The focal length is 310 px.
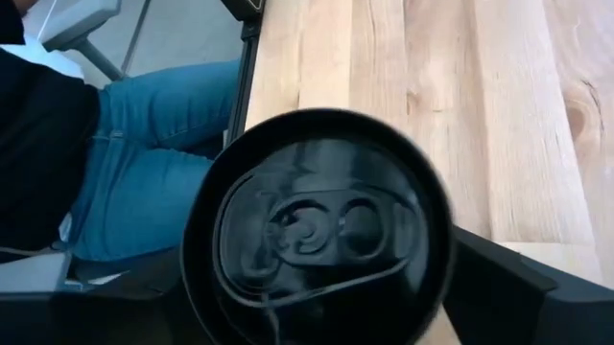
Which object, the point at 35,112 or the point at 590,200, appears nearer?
the point at 590,200

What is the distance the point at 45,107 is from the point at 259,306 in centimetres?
70.2

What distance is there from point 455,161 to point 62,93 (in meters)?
0.717

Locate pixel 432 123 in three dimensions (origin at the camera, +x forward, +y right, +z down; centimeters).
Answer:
(21.7, 9.0, -3.6)

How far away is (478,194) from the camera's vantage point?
18.9 cm

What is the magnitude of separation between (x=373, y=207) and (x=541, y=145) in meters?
0.168

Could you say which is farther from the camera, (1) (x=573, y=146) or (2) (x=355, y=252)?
(1) (x=573, y=146)

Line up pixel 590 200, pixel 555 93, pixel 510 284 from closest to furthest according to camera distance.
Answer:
pixel 510 284 → pixel 590 200 → pixel 555 93

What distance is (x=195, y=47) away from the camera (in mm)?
1884

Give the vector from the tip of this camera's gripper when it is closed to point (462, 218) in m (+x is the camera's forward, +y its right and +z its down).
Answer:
(0.079, 0.086, 0.008)

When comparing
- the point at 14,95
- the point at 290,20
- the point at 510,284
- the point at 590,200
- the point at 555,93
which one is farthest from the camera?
the point at 14,95

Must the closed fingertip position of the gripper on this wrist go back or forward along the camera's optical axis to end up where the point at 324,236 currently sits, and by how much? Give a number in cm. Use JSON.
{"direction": "back", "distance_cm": 3.5}

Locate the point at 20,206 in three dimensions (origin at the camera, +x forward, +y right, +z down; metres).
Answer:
(0.557, -0.515, 0.058)

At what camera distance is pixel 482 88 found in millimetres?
210

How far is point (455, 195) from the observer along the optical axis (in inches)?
7.65

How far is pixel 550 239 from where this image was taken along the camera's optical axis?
167 mm

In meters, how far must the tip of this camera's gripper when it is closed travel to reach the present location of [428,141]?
0.135

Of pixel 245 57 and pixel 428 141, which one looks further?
pixel 245 57

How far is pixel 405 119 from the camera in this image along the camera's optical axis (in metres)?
0.227

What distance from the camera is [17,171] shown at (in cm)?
53.8

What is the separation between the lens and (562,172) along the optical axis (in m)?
0.175

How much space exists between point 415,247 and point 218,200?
0.050 metres

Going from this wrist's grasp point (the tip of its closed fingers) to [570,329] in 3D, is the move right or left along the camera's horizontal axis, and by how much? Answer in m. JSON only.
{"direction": "right", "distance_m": 0.035}

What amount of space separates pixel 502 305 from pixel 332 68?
23.9cm

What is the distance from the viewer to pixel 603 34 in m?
0.189

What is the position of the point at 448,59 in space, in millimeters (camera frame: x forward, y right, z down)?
(227, 106, -85)

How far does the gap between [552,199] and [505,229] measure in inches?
1.17
